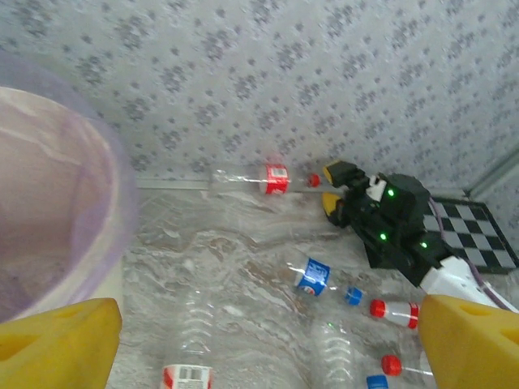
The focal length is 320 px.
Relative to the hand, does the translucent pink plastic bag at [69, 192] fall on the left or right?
Left.
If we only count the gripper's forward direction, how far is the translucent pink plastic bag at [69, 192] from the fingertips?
28.5 cm.
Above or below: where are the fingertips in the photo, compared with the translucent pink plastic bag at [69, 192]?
Below.
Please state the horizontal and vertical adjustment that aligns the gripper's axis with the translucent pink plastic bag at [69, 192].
24.7 cm left, 9.5 cm down.
